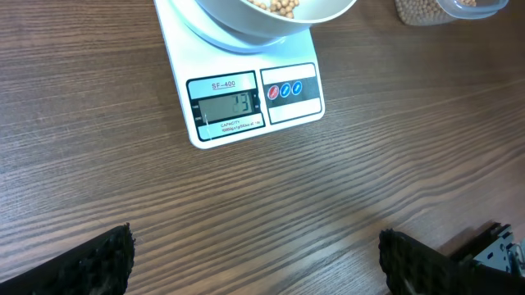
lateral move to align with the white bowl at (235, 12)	Left: 0.019 m
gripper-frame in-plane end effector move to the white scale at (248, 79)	Left: 0.014 m and up: 0.020 m
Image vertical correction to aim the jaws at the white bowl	Up
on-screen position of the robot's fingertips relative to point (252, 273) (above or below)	Above
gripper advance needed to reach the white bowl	0.136 m
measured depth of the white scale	0.253 m
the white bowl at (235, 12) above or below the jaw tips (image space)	Above
